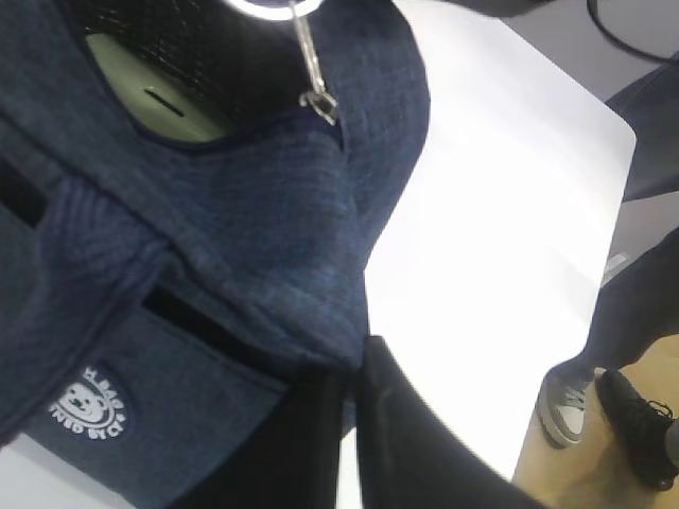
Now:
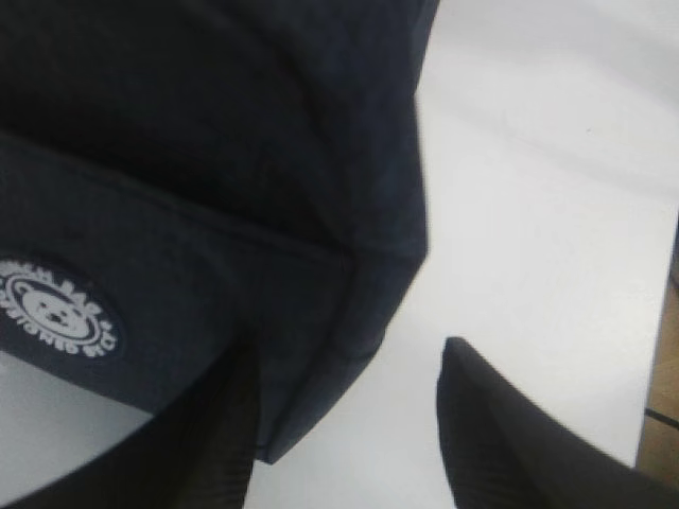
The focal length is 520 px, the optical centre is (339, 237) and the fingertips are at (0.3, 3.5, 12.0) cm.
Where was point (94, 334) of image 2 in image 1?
[105, 421]
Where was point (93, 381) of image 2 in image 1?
[79, 457]
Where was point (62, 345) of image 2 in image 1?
[70, 424]
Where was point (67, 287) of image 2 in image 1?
[103, 385]
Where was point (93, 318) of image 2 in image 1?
[112, 410]
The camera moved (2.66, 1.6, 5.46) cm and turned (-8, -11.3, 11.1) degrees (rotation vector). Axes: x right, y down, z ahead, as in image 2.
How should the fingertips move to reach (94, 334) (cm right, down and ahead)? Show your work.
Match in image 1: (105, 421)
Lens distortion: small
Corrected for the turn = (105, 421) rotated by (8, 11.3, -11.1) degrees = (254, 363)
Parallax in x = 254 − 94 = 160 px
Pixels from centre = 254 − 339 = -85 px
Depth = (focal length × move right − pixels from centre × move ahead) / parallax = (520 × 2.66 − (-85) × 5.46) / 160 = (1383.2 − (-464.1)) / 160 = 1847.3 / 160 = 11.5 cm
Right of the camera = (x − centre x) × depth / focal length = (94 − 339) × 11.5 / 520 = -5.4 cm
Down from the camera = (y − centre y) × depth / focal length = (334 − 237) × 11.5 / 520 = 2.1 cm
From the fingertips = (right, down, depth) − fingertips = (-5.4, 2.1, 11.5) − (0.3, 3.5, 12.0) = (-5.7, -1.4, -0.5) cm
If I closed now, would that point be between the fingertips? no
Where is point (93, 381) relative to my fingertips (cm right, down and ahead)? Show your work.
Match in image 1: (79, 457)
Lens distortion: small
Corrected for the turn = (79, 457) rotated by (8, 11.3, -11.1) degrees = (240, 396)
Parallax in x = 240 − 93 = 147 px
Pixels from centre = 240 − 339 = -99 px
Depth = (focal length × move right − pixels from centre × move ahead) / parallax = (520 × 2.66 − (-99) × 5.46) / 147 = (1383.2 − (-540.54)) / 147 = 1923.74 / 147 = 13.1 cm
Right of the camera = (x − centre x) × depth / focal length = (93 − 339) × 13.1 / 520 = -6.2 cm
Down from the camera = (y − centre y) × depth / focal length = (381 − 237) × 13.1 / 520 = 3.6 cm
From the fingertips = (right, down, depth) − fingertips = (-6.2, 3.6, 13.1) − (0.3, 3.5, 12.0) = (-6.5, 0.1, 1.1) cm
If I closed now, would that point be between the fingertips? no
